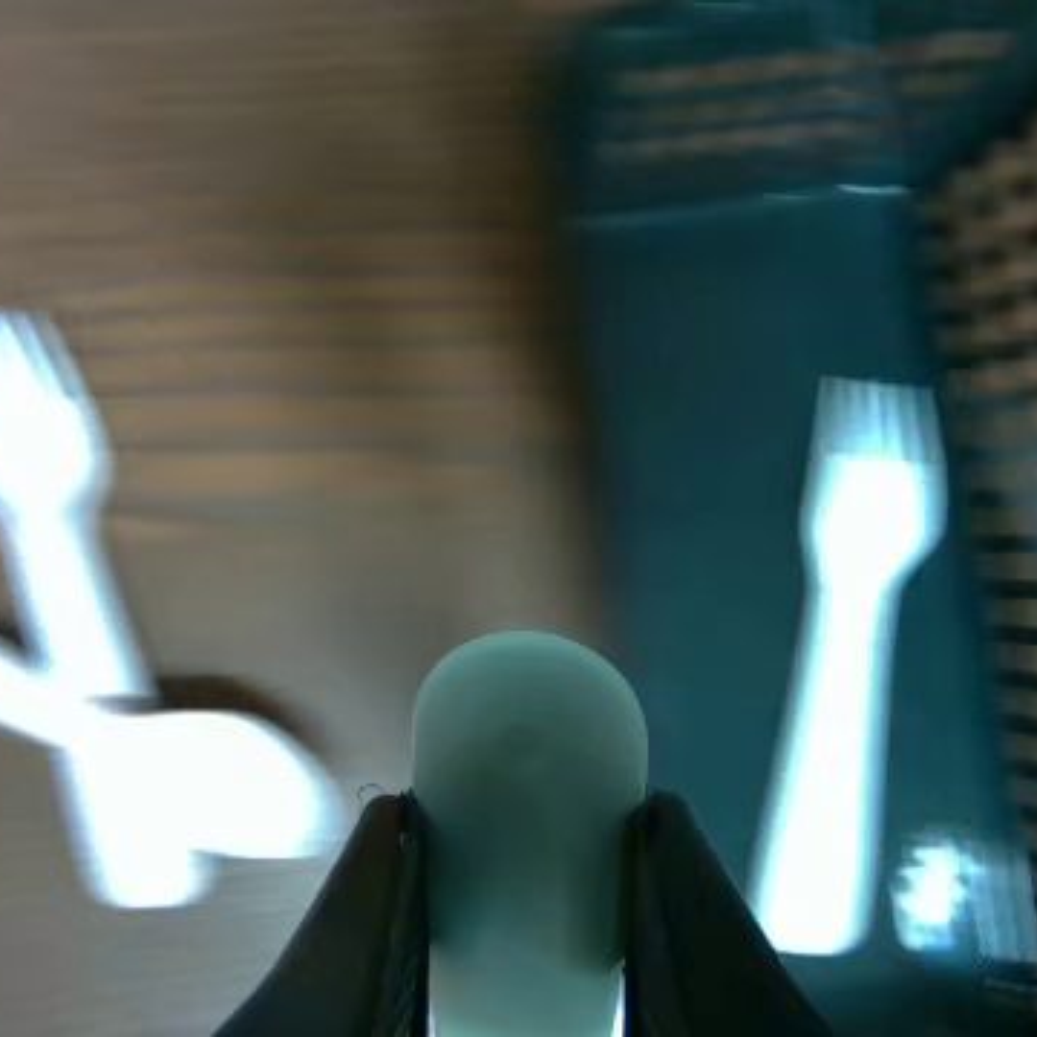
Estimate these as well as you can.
Which side border of the image, right or left, has less space between it and the long white handle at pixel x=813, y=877?
Options: right | left
-> right
Would the long white handle be cut away before the middle if you cropped the photo bit by bit from its right side?
Options: yes | no
-> yes
